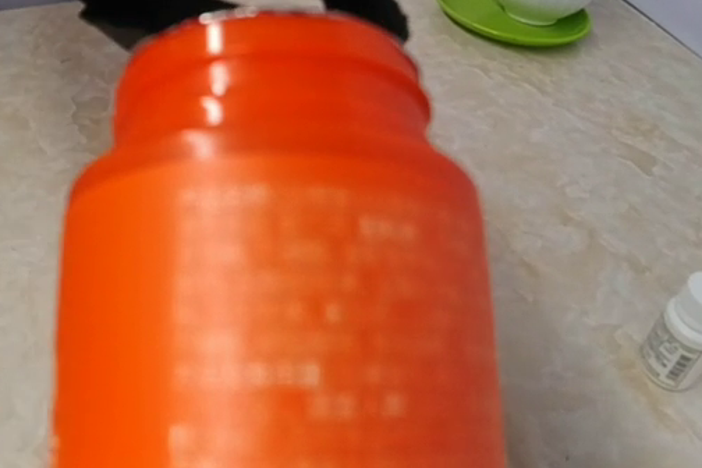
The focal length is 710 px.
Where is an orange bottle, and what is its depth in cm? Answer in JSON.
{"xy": [277, 348], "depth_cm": 5.8}
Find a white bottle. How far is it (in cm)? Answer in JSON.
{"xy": [680, 343], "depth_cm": 31.4}
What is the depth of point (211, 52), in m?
0.075
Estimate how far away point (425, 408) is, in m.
0.060
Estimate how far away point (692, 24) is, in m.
0.671
